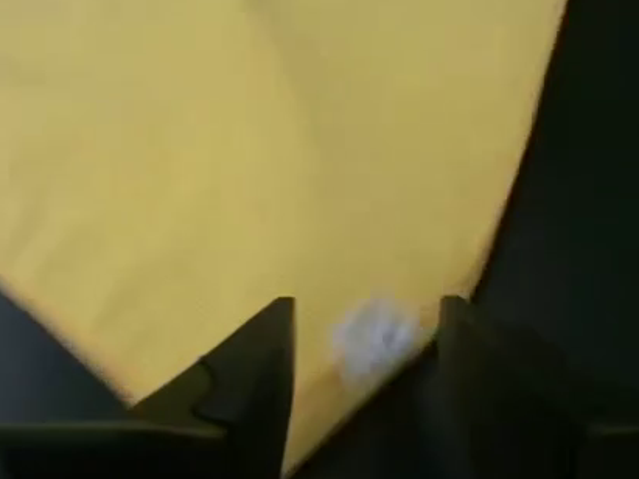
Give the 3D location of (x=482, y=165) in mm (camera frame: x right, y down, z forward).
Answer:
(52, -24, 160)

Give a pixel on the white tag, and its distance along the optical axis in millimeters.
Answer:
(370, 336), 151 millimeters

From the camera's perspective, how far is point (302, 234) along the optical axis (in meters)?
0.172

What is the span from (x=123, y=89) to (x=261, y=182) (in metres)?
0.097

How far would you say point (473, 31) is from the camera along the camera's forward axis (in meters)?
0.179

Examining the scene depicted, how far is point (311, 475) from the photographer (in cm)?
14.5

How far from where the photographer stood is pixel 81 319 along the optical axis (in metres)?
0.194

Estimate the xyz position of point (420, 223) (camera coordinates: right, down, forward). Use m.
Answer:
(0.032, -0.005, 0.159)

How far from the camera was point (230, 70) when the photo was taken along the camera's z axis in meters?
0.212

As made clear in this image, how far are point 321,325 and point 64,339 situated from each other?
105 mm

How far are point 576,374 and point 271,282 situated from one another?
0.112 m

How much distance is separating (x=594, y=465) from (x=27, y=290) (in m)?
0.217

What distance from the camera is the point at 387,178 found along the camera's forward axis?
170 millimetres

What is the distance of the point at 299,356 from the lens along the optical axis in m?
0.156

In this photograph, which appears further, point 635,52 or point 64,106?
point 64,106

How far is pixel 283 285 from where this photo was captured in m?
0.167

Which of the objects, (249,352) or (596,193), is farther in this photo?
(596,193)

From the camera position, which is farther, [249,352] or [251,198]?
[251,198]
